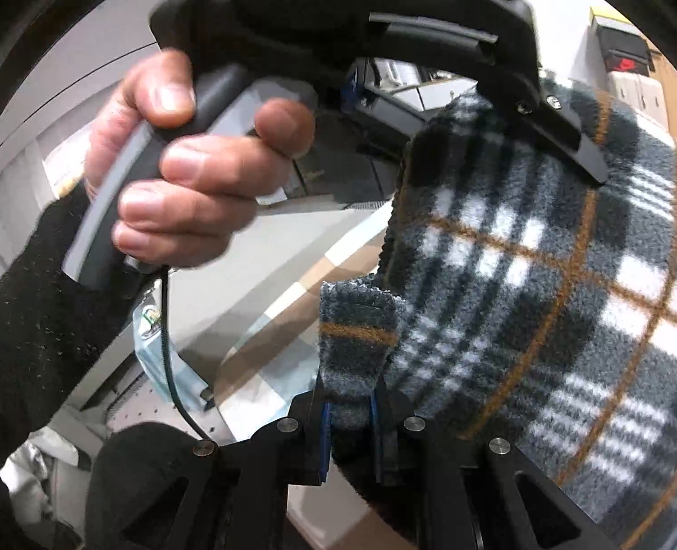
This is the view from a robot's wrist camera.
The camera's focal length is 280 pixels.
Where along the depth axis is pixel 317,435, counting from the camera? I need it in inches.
Approximately 2.9 inches.

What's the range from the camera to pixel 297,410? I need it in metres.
Approximately 0.087 metres.

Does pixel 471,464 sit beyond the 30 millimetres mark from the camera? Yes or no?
Yes.

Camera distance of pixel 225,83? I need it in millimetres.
Approximately 78 millimetres.

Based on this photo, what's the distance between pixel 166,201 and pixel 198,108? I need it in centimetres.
Approximately 3.6 centimetres.

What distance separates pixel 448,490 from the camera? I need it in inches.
Approximately 1.8 inches.

